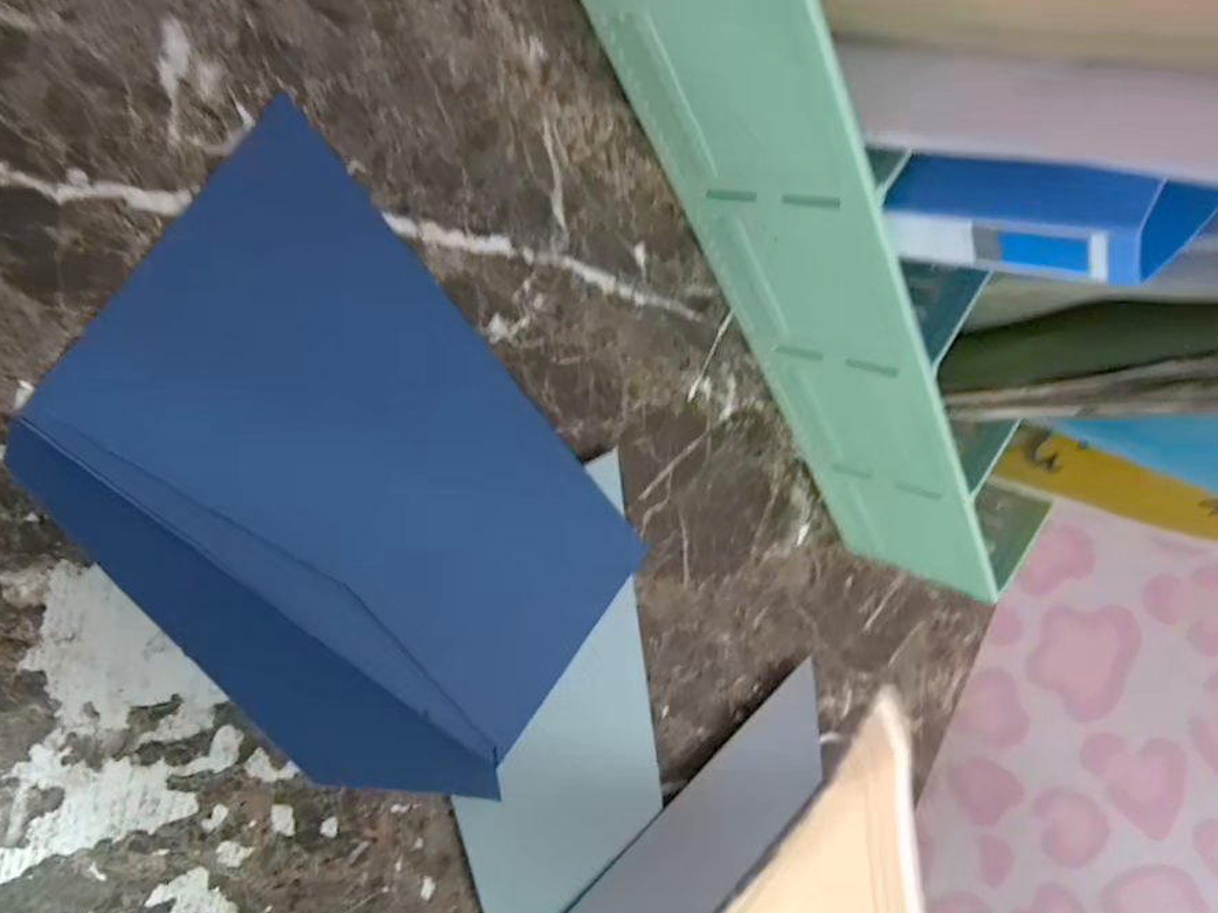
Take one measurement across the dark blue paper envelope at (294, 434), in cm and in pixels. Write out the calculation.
Physical size ≈ 21.4 cm
Opposite edges: (134, 272), (549, 693)
Size in pixels = √((549 − 134)² + (693 − 272)²) = 591 px
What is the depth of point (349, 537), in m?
0.309
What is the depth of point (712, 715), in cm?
49.4
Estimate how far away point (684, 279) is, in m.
0.378
